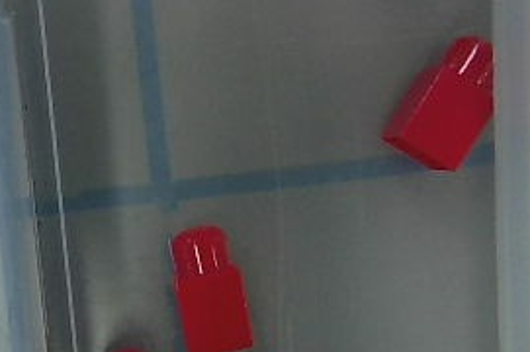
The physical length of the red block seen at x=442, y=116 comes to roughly 59mm.
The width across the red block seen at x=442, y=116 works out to 36mm.
